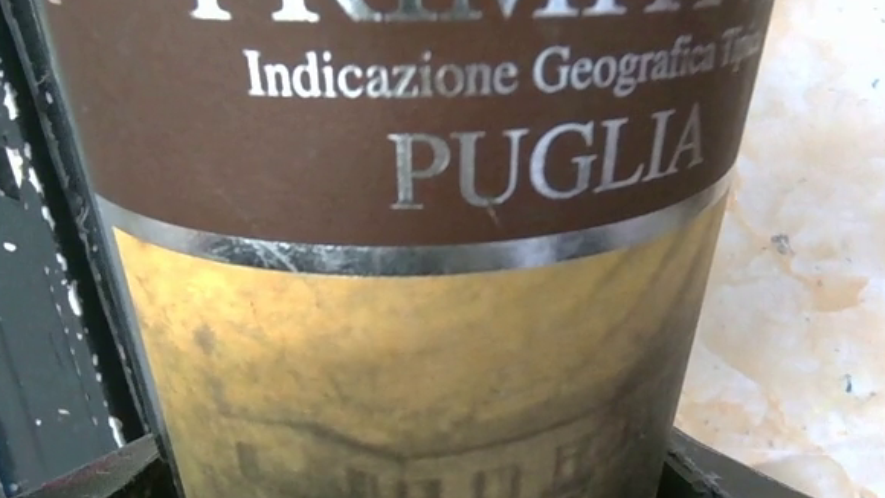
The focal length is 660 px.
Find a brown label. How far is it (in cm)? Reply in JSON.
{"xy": [342, 90], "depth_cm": 5.2}
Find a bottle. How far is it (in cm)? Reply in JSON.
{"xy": [409, 127], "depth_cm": 5.3}
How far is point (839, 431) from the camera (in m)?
0.247
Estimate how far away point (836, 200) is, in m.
0.242
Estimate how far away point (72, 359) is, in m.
0.295
